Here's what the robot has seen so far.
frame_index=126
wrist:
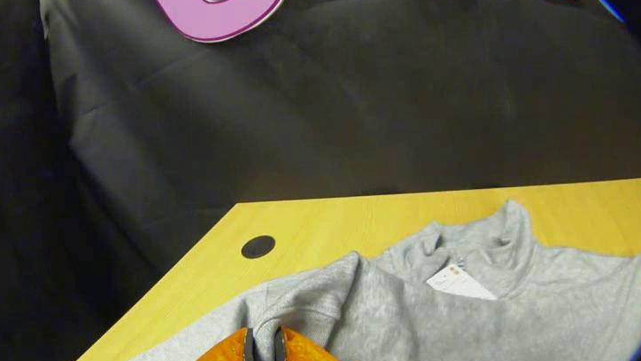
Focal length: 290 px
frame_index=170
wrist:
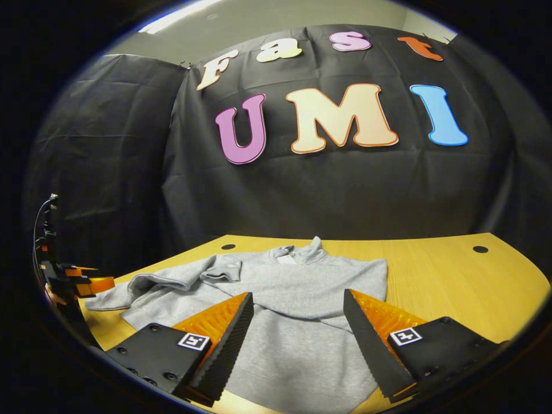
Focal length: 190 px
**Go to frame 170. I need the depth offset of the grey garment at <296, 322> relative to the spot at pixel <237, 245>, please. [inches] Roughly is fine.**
approximately -17 inches

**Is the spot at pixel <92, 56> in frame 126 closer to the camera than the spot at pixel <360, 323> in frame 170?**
no

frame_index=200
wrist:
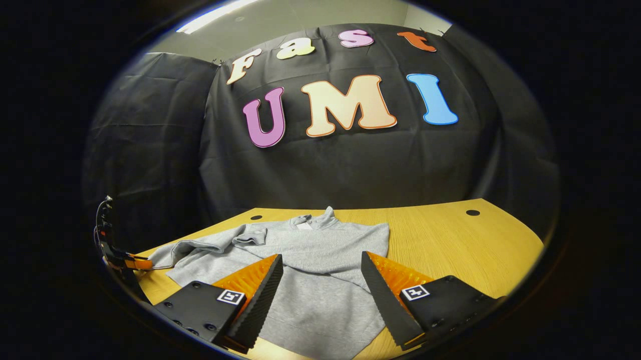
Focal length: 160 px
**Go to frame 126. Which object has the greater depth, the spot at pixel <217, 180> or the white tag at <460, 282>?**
the spot at pixel <217, 180>

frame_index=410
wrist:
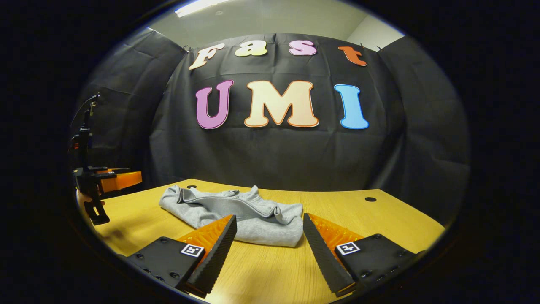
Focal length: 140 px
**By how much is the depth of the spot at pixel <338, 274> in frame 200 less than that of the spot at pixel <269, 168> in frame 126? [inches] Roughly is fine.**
9 inches

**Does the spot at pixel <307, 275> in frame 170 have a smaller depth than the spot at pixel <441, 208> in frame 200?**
yes

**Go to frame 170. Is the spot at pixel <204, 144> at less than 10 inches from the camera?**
no

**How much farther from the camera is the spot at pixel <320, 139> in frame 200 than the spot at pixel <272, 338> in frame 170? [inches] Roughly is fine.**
17 inches

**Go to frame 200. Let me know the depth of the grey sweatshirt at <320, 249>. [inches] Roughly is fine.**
approximately 14 inches

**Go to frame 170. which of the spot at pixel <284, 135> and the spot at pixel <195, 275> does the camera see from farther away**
the spot at pixel <284, 135>

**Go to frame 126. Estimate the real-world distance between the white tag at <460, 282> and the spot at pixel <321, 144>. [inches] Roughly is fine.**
approximately 12 inches

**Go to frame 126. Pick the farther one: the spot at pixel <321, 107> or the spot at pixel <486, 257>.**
the spot at pixel <321, 107>

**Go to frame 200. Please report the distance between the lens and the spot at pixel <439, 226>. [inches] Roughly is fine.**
approximately 14 inches

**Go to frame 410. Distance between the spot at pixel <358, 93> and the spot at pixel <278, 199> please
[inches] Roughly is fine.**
approximately 29 inches

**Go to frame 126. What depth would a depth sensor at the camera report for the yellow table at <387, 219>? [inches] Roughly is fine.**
approximately 16 inches

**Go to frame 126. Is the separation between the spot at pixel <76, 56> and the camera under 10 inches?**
no

